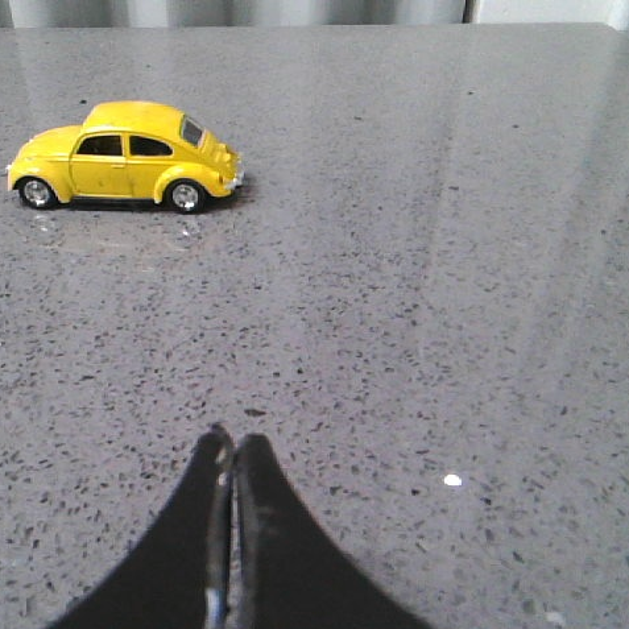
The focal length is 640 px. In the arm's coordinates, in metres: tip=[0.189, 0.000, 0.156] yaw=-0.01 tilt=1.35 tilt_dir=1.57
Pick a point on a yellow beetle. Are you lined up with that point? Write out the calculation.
Yellow beetle: pixel (137, 150)
Spot straight below the gripper: (245, 620)
Offset right in the image ≈ -0.039 m
Offset up in the image ≈ 0.200 m
Image right, in the arm's axes = (cos(yaw), sin(yaw)) = (cos(-0.01), sin(-0.01)) = (1.000, -0.010)
Image up, in the arm's axes = (-sin(yaw), cos(yaw)) = (0.010, 1.000)
Move = offset right * image right + offset up * image up = -0.039 * (1.000, -0.010) + 0.200 * (0.010, 1.000) = (-0.037, 0.200) m
Goal = tip + move = (0.189, 0.000) + (-0.037, 0.200) = (0.152, 0.200) m
Distance to move = sqrt((-0.037)^2 + 0.200^2) = 0.203 m
Lined up (within 0.02 m)? 0.203 >= 0.02, so no
